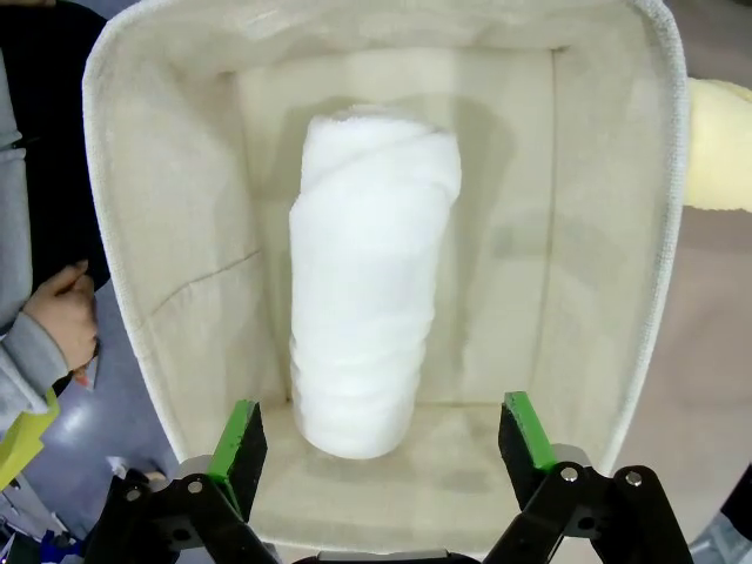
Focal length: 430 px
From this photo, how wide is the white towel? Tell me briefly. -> Approximately 7.8 cm.
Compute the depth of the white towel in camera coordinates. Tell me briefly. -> Close to 20.9 cm.
